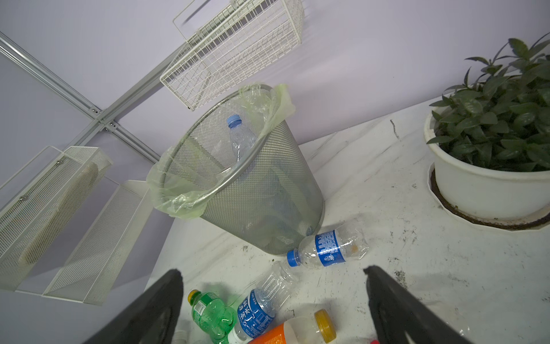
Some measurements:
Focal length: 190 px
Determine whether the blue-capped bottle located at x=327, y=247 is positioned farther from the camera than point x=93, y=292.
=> no
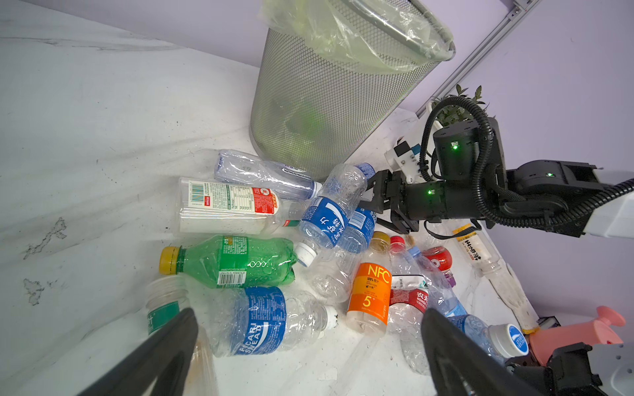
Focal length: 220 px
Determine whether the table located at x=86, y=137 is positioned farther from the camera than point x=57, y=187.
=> yes
